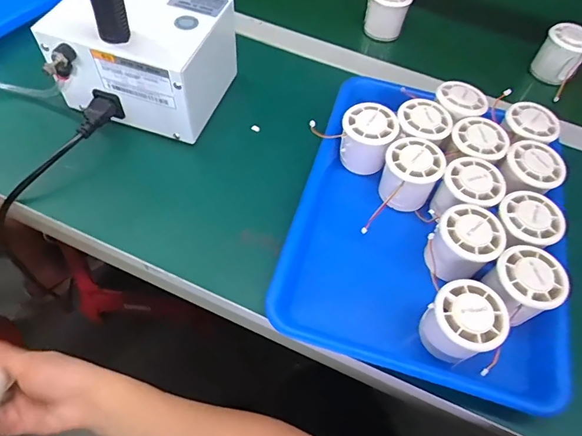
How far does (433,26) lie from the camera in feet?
2.33

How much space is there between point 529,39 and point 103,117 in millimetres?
524

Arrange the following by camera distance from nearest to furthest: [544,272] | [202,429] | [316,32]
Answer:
1. [544,272]
2. [202,429]
3. [316,32]

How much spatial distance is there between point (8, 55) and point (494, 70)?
0.67 m

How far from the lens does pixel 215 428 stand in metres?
0.41

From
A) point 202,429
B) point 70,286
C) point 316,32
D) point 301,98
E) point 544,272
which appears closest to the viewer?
point 544,272

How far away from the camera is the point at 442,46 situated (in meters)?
0.73

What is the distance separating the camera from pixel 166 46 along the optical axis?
0.42m

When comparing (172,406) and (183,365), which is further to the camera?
(183,365)

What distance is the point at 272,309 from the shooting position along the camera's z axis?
0.37 metres

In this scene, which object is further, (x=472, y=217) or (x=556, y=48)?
(x=556, y=48)

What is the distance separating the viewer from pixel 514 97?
65.6 cm

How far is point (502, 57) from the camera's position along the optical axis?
62.1cm

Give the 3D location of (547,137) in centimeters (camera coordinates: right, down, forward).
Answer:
(26.0, -8.2, 44.5)

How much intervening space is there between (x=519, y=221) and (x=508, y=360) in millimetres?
120

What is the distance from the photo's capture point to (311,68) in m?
0.56

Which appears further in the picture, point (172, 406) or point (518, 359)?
point (172, 406)

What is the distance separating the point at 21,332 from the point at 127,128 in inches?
33.76

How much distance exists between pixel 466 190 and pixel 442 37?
1.354 ft

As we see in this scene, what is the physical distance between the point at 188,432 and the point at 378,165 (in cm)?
32.1

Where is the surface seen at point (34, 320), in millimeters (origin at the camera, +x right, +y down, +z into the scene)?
(-638, 255, 1091)

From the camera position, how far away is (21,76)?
52.8 cm

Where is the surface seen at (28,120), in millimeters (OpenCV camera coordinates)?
(-311, -116, 520)
